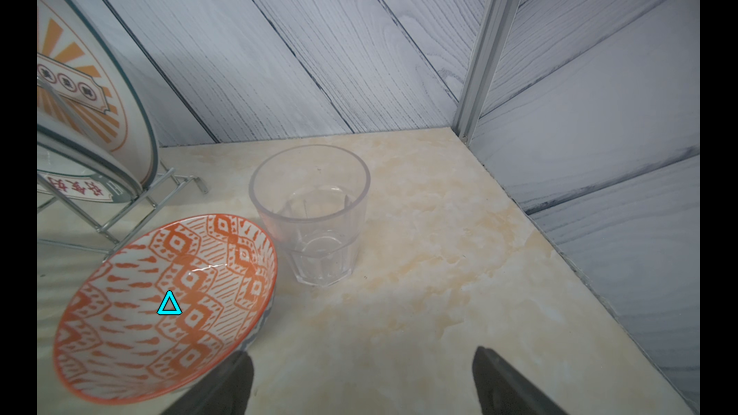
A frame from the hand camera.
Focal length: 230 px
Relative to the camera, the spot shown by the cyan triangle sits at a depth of 175 mm.
